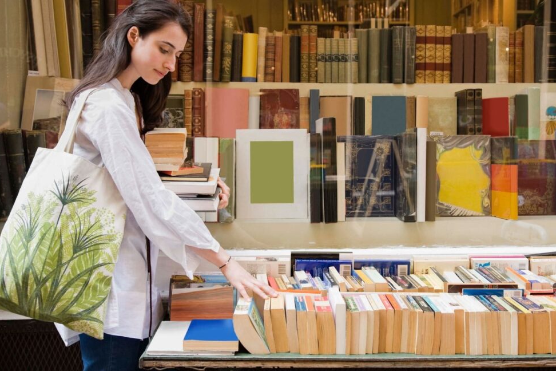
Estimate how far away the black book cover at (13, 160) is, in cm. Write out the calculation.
Edge pixels: (6, 130), (14, 200)
Real span ≈ 33.2 cm
Span in the image = √((14 − 6)² + (200 − 130)²) = 70 px
Focal length ≈ 610 px
Depth = focal length × real span ÷ span in the image = 610 × 33.2 ÷ 70 = 289.3 cm
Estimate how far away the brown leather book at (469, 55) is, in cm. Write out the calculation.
Edge pixels: (469, 33), (469, 83)
Real span ≈ 24.1 cm
Span in the image = 83 − 33 = 50 px
Depth = focal length × real span ÷ span in the image = 610 × 24.1 ÷ 50 = 294.0 cm
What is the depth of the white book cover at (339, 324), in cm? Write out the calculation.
Edge pixels: (335, 286), (344, 354)
Real span ≈ 22.2 cm
Span in the image = √((344 − 335)² + (354 − 286)²) = 69 px
Depth = focal length × real span ÷ span in the image = 610 × 22.2 ÷ 69 = 196.3 cm
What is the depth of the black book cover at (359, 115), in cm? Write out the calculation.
Edge pixels: (358, 96), (358, 135)
Real span ≈ 18.7 cm
Span in the image = 135 − 96 = 39 px
Depth = focal length × real span ÷ span in the image = 610 × 18.7 ÷ 39 = 292.5 cm
